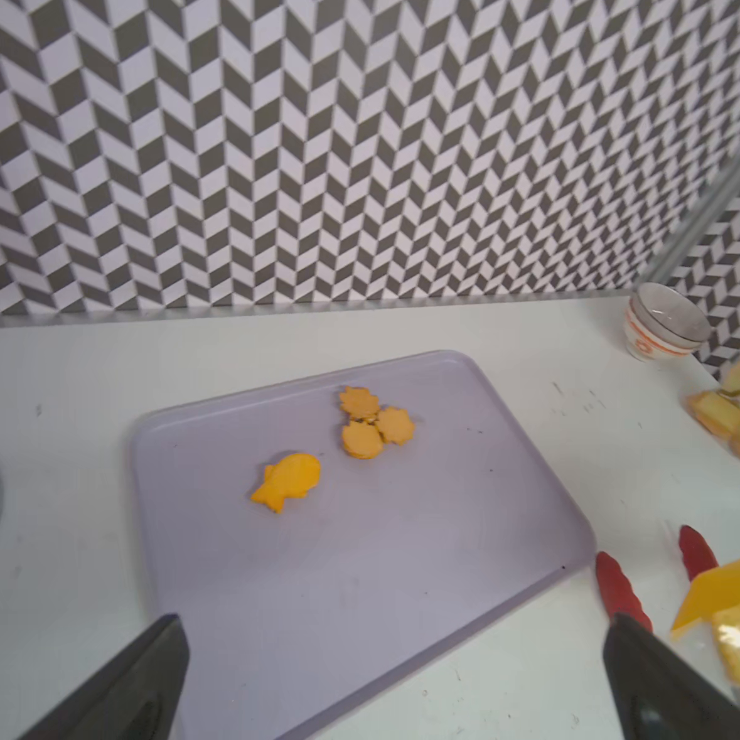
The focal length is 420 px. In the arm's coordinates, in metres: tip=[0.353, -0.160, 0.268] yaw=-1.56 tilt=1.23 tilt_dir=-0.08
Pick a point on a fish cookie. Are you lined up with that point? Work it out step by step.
Fish cookie: pixel (287, 483)
Spot straight below the gripper: (273, 738)
Error right in the image: about -0.010 m (measured parallel to the ground, though from here the point appears right of the landing spot)
Error up in the image: about 0.163 m
Image right, in the arm's axes = (cos(yaw), sin(yaw)) = (cos(-1.56), sin(-1.56)) = (0.011, -1.000)
Image up, in the arm's axes = (-sin(yaw), cos(yaw)) = (1.000, 0.011)
Move = error right * image right + error up * image up = -0.010 * (0.011, -1.000) + 0.163 * (1.000, 0.011) = (0.163, 0.012) m
Target = tip + move = (0.353, -0.160) + (0.163, 0.012) = (0.516, -0.148) m
Length of the move = sqrt(0.163^2 + 0.012^2) = 0.163 m
Lined up (within 0.02 m)? 0.163 >= 0.02, so no
